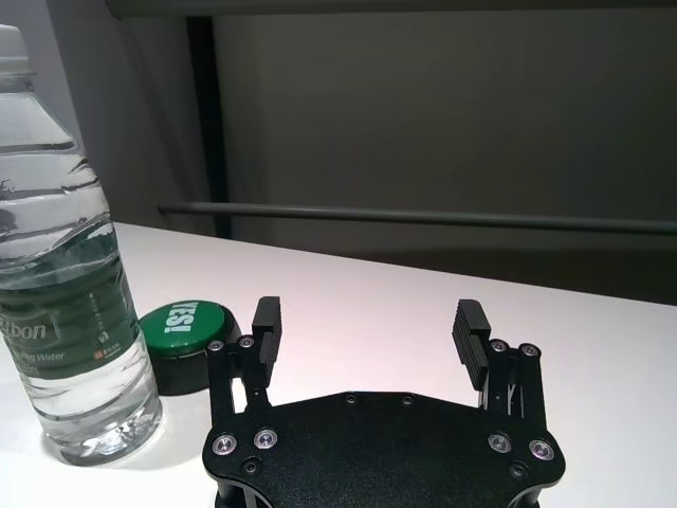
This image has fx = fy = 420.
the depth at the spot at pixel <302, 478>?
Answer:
about 0.093 metres
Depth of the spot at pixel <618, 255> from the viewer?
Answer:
about 0.852 metres
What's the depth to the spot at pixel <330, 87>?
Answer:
about 0.868 metres
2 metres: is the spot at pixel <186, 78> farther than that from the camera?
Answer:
no
